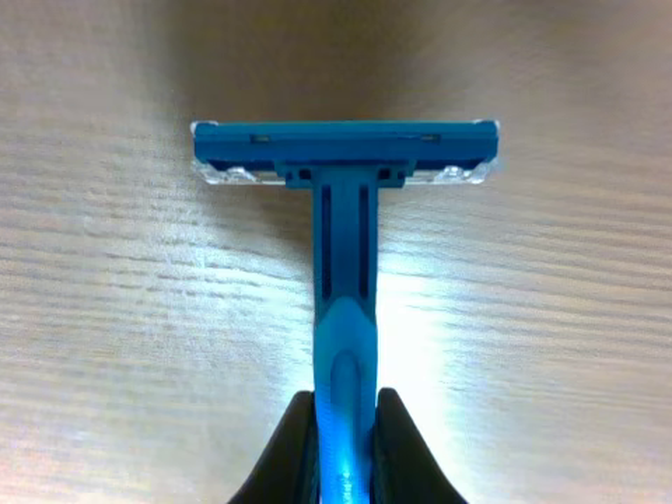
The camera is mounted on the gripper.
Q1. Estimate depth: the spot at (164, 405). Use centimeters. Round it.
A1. 14 cm or so.

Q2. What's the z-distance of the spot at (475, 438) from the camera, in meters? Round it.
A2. 0.15 m.

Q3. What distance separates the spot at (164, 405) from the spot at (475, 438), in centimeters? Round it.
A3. Looks like 10 cm.

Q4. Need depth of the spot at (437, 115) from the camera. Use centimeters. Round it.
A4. 10 cm, roughly.

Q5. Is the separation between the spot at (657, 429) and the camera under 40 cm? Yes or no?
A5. yes

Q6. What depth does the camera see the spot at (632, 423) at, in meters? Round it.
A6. Looks like 0.15 m.

